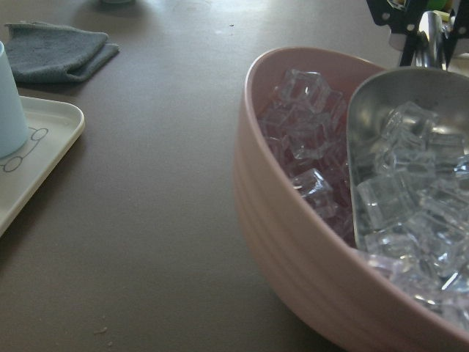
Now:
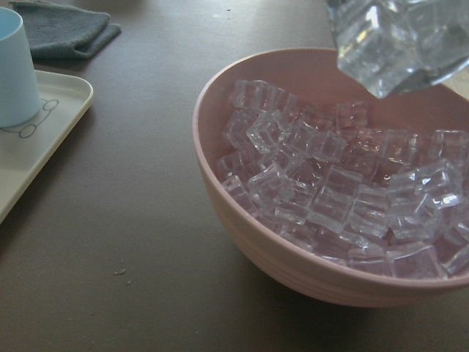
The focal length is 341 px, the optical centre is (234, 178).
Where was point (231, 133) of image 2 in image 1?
moved
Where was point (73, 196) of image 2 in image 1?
[56, 238]
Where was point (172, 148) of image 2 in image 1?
[167, 180]
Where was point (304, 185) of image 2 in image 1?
moved
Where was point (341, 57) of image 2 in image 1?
moved
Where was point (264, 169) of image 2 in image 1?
moved
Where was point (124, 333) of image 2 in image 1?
out of view
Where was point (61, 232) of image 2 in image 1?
[40, 282]
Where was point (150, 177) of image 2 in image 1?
[141, 215]
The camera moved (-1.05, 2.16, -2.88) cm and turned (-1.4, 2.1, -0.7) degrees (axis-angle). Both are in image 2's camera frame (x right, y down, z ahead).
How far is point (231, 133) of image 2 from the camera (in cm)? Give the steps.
In image 1: it moved, so can't triangulate
Depth ≈ 24.2 cm
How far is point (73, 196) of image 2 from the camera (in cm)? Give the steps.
In image 1: (56, 238)
Lens distortion: small
Corrected for the turn = (56, 238) rotated by (1.4, -2.1, 0.7) degrees = (40, 228)
Parallax in x = 40 − 73 = -33 px
Pixels from centre = 40 − 234 = -194 px
Depth = (focal length × move right − pixels from centre × move ahead) / parallax = (341 × (-1.05) − (-194) × (-2.88)) / (-33) = (-358.05 − 558.72) / (-33) = -916.77 / (-33) = 27.8 cm
